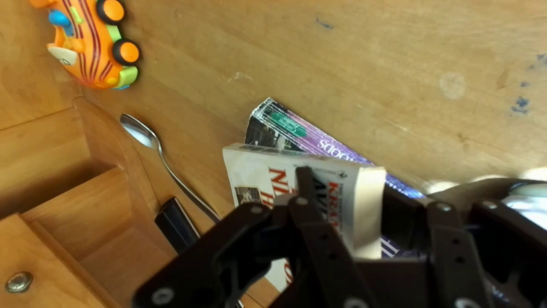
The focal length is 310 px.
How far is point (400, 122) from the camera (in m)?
0.22
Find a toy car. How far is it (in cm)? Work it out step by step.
Pixel: (92, 43)
Endpoints: (47, 44), (137, 44)
Span in the image = 137 - 47 = 90 px
Physical span: about 10.1 cm
Depth = focal length * physical span / span in the image = 310 * 10.1 / 90 = 34.8 cm
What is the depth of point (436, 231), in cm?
10.0
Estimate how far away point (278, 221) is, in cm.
12.2
